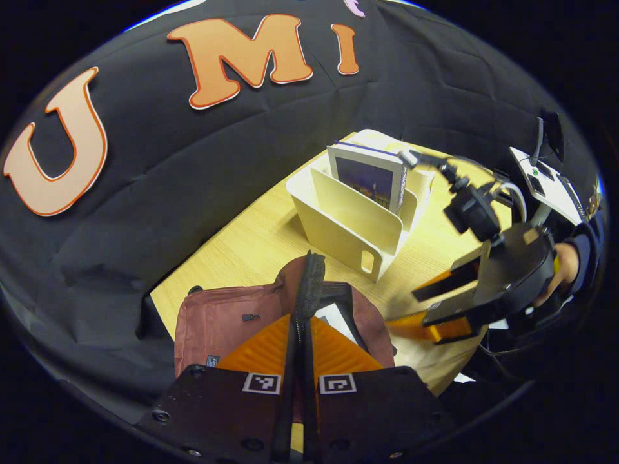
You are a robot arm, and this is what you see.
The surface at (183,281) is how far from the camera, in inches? 20.3 inches
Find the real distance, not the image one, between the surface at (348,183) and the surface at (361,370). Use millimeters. 419 millimeters
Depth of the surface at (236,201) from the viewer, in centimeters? 58.9 centimeters
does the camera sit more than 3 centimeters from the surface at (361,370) yes
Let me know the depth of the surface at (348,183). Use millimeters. 440 millimeters
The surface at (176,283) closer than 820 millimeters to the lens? yes
